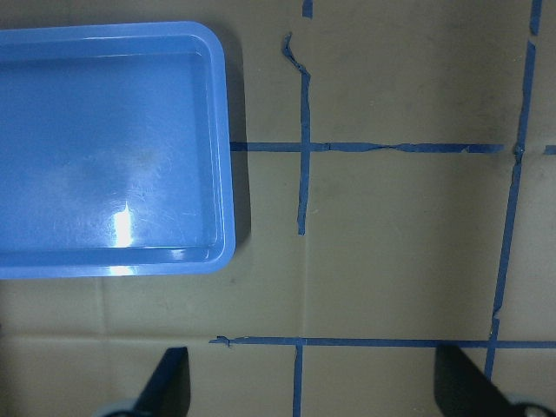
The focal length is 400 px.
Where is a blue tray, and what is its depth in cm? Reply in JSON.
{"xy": [116, 173], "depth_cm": 46.2}
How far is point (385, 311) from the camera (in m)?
0.49
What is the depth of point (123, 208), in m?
0.47
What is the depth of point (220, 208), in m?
0.45
